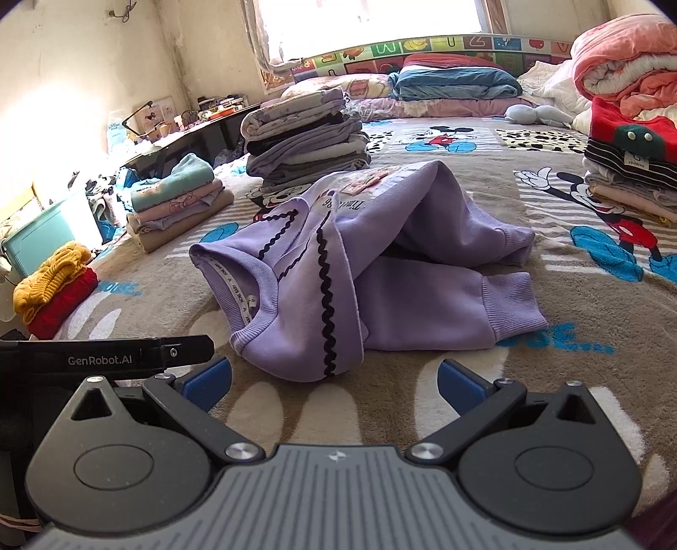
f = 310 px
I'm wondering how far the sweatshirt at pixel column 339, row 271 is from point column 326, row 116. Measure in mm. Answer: ~540 mm
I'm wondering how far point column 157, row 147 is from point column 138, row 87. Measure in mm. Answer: ~951 mm
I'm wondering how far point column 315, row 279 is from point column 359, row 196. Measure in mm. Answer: ~105 mm
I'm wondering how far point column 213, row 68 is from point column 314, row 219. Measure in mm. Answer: ~2265 mm
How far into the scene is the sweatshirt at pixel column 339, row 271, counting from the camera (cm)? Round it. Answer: ~23 cm
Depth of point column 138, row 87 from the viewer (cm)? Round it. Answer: ~154 cm
